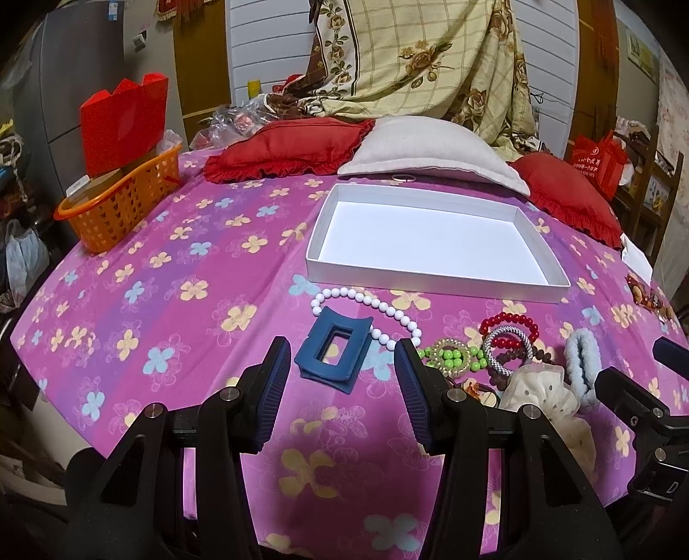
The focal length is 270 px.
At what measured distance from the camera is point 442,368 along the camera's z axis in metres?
0.20

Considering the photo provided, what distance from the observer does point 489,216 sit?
409 millimetres

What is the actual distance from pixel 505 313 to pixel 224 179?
23.38 inches

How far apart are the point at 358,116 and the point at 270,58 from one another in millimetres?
614

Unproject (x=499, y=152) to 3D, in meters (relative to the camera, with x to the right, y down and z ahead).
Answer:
(0.656, -0.537, 0.864)

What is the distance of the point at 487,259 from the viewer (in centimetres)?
32.7

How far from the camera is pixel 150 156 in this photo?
0.40 m

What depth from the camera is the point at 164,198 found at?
47.4 centimetres

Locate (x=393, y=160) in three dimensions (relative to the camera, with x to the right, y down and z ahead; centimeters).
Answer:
(10.7, -24.6, 49.3)

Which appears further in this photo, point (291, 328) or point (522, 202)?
point (522, 202)

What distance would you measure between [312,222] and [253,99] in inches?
34.37

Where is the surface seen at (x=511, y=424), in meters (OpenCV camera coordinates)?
(0.055, 0.046, 0.063)

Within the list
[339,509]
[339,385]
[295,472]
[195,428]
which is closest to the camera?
[195,428]

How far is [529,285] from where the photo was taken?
0.819 ft

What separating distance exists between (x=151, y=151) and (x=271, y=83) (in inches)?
34.26

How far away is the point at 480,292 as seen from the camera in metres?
0.27

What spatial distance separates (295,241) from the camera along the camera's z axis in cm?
34.9

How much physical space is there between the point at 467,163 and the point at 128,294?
0.65m

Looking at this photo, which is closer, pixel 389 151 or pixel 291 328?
pixel 291 328

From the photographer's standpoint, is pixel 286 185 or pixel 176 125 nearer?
pixel 286 185

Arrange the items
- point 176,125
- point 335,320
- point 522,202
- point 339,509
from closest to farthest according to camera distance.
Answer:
point 339,509 < point 335,320 < point 522,202 < point 176,125

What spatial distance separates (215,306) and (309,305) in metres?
0.11

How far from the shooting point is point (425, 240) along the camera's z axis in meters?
0.36
